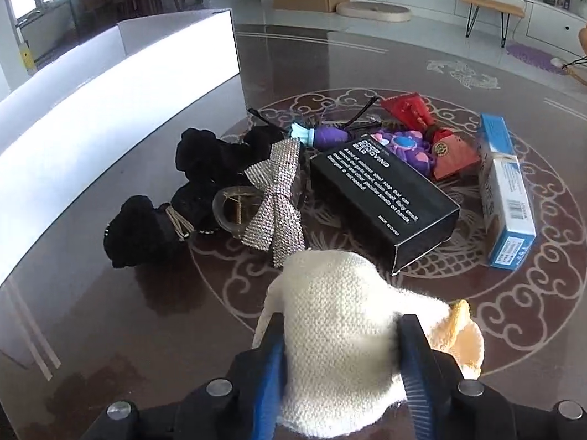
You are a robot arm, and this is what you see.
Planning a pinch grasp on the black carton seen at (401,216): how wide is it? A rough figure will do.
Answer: about 57 millimeters
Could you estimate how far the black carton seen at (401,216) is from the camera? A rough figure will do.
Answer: about 193 millimeters
